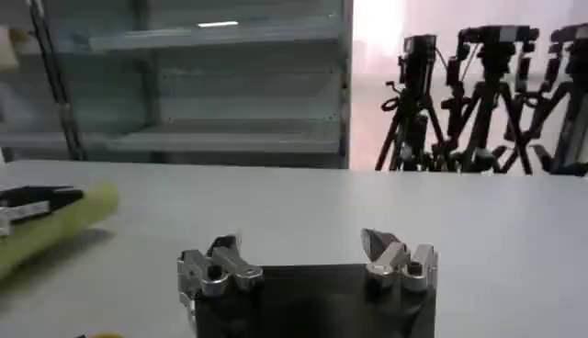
- Euclidean the point at [89, 263]–the point at [264, 156] (centimetres): 111.1
- the point at [126, 228] distance to camera (centimetres): 39.7
- the point at [407, 150] distance to camera (centimetres): 103.6
- the point at [571, 50] distance from viewpoint (centimetres): 98.7
- lens-to-point at [89, 263] distance (centimetres): 32.7
